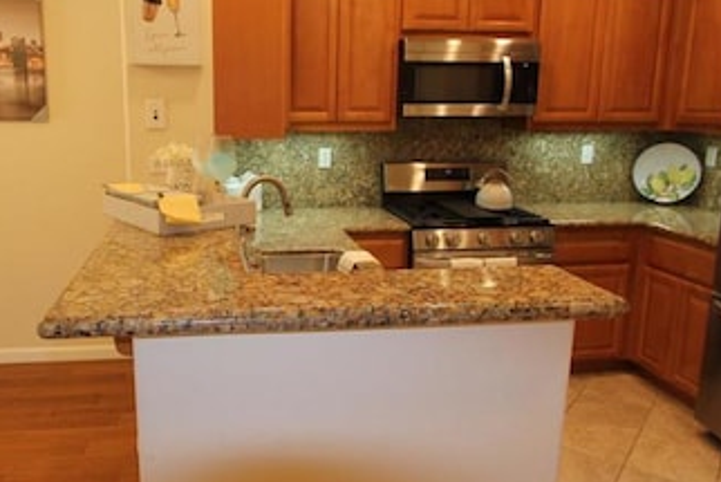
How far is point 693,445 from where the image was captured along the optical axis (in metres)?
3.09

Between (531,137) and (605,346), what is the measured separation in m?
1.27

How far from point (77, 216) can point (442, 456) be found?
2.85 metres

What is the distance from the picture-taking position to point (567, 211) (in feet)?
12.2

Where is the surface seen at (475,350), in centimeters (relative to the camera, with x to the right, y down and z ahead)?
(21, 21, 124)

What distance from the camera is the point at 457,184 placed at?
377 centimetres

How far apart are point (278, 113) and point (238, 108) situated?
191 mm

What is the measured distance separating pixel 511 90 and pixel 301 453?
8.62 ft

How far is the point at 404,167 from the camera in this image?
3.68m

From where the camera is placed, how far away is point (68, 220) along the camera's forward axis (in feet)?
11.2

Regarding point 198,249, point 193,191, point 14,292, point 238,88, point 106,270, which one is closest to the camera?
point 106,270

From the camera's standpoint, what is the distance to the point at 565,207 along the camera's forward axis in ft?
12.7

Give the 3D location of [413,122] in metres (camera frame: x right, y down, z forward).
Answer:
(0.28, -0.69, 3.71)

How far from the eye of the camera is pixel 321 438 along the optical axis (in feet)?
3.99

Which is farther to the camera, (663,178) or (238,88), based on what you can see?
(663,178)

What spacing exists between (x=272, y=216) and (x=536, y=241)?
1.35 meters

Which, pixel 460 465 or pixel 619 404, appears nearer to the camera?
pixel 460 465

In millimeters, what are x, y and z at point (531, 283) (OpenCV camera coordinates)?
(331, 85, 1303)

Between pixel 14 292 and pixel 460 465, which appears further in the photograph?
pixel 14 292

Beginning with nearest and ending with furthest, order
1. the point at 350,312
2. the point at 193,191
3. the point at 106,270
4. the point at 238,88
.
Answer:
the point at 350,312, the point at 106,270, the point at 193,191, the point at 238,88

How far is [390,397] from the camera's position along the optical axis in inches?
48.2

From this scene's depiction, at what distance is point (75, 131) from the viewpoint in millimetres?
3321

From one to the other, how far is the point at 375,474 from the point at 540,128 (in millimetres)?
2849
